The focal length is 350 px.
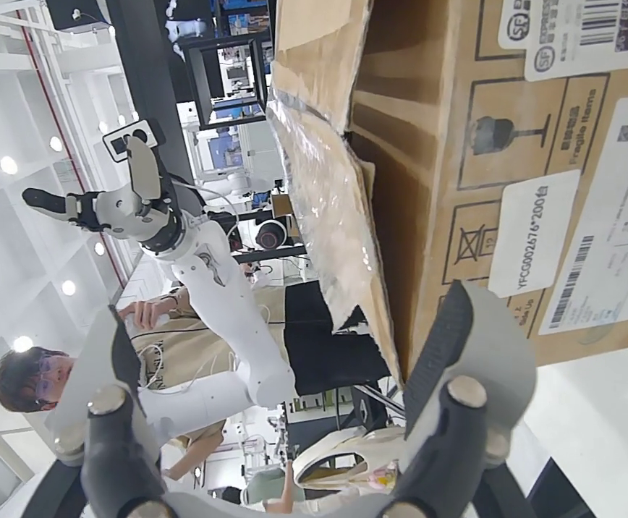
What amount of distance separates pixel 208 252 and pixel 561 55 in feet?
1.534

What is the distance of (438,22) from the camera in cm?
10.8

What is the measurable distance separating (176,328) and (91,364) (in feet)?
3.259

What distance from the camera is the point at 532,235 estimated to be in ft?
0.458

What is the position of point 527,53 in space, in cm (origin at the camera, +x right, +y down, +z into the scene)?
(6.4, -6.1, 10.7)

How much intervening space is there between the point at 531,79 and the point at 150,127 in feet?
1.338

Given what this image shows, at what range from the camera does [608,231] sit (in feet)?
0.474

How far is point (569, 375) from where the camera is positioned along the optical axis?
0.280 metres

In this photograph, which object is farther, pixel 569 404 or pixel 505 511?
pixel 569 404

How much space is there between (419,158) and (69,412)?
0.430ft

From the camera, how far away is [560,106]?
0.116m

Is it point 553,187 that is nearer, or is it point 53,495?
point 53,495

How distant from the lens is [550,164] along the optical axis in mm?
126

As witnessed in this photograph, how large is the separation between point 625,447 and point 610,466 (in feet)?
0.076

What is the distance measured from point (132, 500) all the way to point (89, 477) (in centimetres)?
1.0

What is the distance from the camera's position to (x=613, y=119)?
0.397 feet

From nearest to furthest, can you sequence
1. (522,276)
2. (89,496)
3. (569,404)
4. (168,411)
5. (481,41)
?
(89,496) < (481,41) < (522,276) < (569,404) < (168,411)

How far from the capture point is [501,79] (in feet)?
0.360

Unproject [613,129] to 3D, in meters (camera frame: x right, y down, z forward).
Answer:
(0.103, -0.044, 0.123)

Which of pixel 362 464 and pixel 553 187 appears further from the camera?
pixel 362 464

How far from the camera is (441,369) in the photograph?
0.090m

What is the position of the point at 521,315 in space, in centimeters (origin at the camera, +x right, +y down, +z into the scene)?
(9.3, 2.7, 16.0)

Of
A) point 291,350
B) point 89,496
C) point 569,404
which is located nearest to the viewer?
point 89,496
